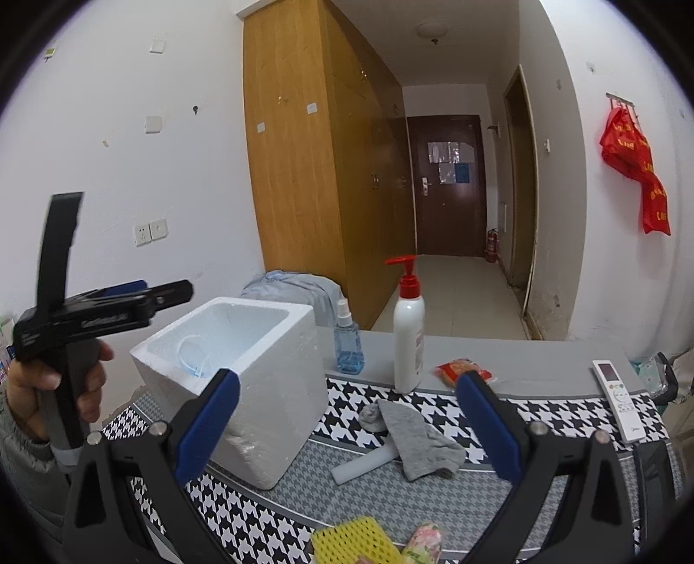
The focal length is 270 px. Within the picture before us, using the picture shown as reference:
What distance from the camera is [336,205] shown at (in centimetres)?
138.2

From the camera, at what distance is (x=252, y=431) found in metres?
0.212

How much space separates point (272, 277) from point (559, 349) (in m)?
1.560

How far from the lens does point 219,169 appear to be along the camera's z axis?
49.66 inches

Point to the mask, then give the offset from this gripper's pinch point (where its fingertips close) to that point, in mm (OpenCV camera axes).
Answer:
(195, 367), offset (-213, 64, 189)

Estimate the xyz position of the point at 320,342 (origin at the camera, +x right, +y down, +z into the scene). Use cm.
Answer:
(-5.4, 9.6, 53.6)

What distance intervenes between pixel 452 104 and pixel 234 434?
4070mm

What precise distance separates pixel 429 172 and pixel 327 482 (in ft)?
12.434

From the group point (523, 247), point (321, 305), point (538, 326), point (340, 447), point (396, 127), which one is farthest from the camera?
point (396, 127)

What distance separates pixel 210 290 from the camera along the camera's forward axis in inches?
51.75

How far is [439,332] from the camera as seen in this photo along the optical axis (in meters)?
1.879

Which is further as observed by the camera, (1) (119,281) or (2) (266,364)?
(1) (119,281)

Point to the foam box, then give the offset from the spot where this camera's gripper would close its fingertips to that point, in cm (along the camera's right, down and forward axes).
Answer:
[278,373], offset (-7.0, 4.1, 12.2)

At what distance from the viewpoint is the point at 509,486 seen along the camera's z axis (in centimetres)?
19.4

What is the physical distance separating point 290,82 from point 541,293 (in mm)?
2105

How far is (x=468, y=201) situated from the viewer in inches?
127.95

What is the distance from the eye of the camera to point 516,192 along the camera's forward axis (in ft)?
6.798

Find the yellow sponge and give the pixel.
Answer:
[351, 540]

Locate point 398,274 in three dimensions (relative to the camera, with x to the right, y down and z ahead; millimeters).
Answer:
(539, -217, 2775)
